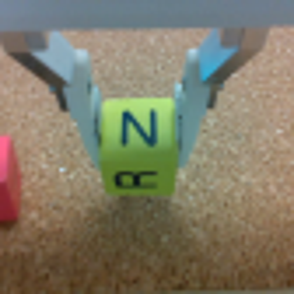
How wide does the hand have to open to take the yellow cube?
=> 0.038 m
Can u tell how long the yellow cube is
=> 0.057 m
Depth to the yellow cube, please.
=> 0.190 m
